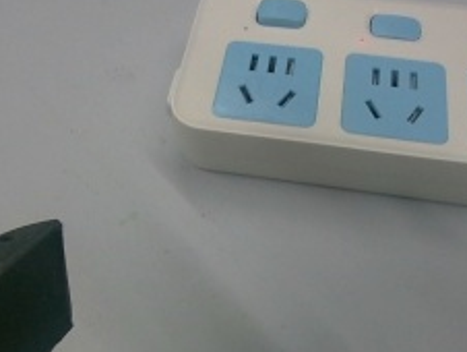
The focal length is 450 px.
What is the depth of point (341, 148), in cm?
14.1
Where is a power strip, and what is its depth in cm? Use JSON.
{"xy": [422, 102], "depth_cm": 14.7}
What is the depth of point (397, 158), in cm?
14.1
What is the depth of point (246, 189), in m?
0.168
